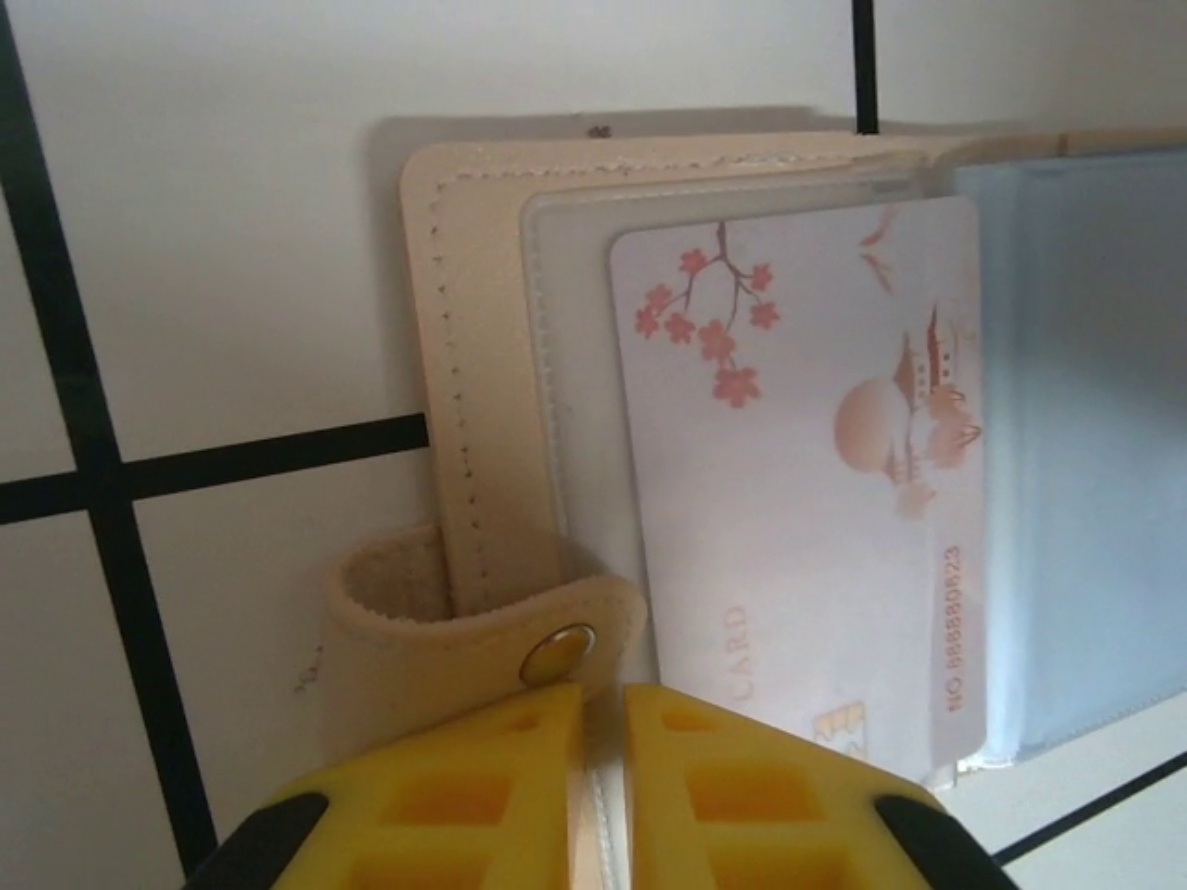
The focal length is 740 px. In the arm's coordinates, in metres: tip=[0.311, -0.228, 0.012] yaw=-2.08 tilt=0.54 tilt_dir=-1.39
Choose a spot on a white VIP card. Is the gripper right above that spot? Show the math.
White VIP card: at (802, 347)
Going straight down, the gripper lands at: (600, 716)
Error right in the image: about 0.026 m
Error up in the image: about 0.048 m
Image right, in the arm's axes = (cos(yaw), sin(yaw)) = (cos(-2.08), sin(-2.08)) = (-0.487, -0.873)
Image up, in the arm's axes = (-sin(yaw), cos(yaw)) = (0.873, -0.487)
Move = error right * image right + error up * image up = 0.026 * (-0.487, -0.873) + 0.048 * (0.873, -0.487) = (0.029, -0.046) m
Goal = tip + move = (0.311, -0.228) + (0.029, -0.046) = (0.340, -0.274) m
Distance to move = sqrt(0.029^2 + (-0.046)^2) = 0.054 m
Lined up (within 0.02 m)? 0.054 >= 0.02, so no
